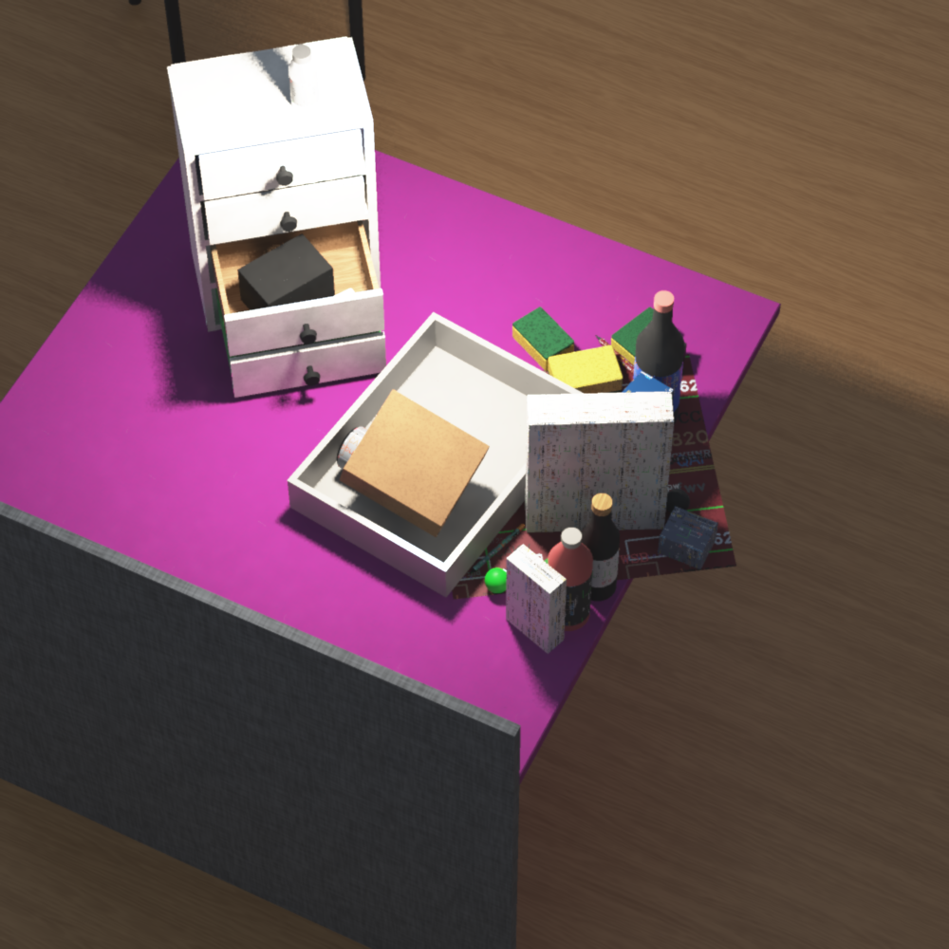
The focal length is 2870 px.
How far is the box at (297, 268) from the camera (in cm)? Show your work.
Actual size ≈ 14.6 cm
Edges: (238, 278), (329, 263)
Apparent size = √((329 − 238)² + (278 − 263)²) = 92 px
Depth = focal length × actual size / apparent size = 2870 × 14.6 / 92 = 455.5 cm
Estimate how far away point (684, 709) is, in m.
5.194
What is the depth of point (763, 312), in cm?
475.5
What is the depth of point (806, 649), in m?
5.265
